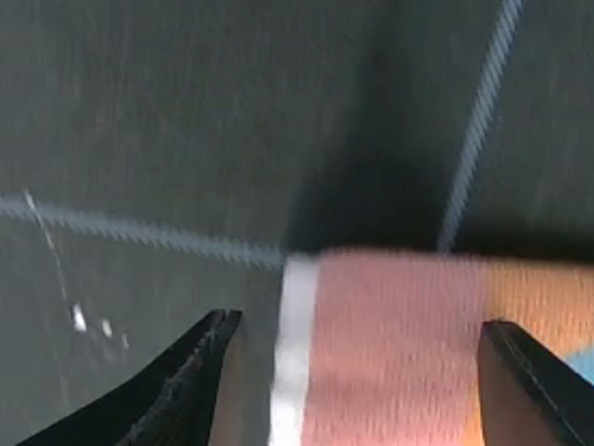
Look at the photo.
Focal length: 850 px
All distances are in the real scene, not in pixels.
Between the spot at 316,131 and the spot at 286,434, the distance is 6 centimeters.
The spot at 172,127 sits 16 centimeters from the camera.
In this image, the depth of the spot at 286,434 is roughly 17 centimeters.
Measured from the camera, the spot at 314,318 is 16 centimeters away.
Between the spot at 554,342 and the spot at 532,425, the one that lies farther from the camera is the spot at 554,342.
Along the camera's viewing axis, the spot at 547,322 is 15 centimeters out.
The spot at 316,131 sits 16 centimeters from the camera.
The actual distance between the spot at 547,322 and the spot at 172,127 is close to 8 centimeters.
